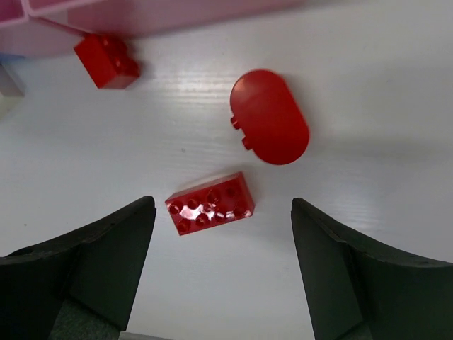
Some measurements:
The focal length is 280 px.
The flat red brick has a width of 34 mm.
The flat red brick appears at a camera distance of 211 mm.
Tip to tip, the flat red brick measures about 65 mm.
